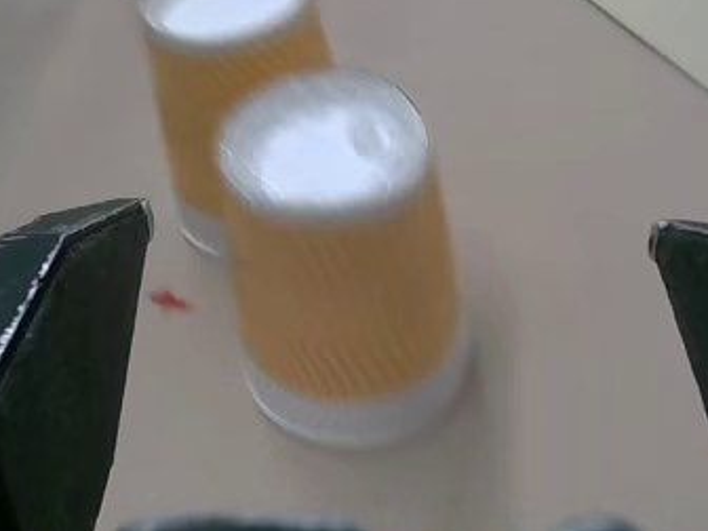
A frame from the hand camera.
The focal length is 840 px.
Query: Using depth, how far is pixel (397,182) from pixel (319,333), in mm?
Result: 44 mm
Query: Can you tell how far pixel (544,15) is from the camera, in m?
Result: 0.374 m
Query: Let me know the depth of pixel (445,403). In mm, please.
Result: 246 mm
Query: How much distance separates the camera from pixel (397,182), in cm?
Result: 19.3 cm
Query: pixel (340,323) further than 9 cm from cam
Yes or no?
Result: yes
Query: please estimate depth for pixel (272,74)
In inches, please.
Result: 9.6 in
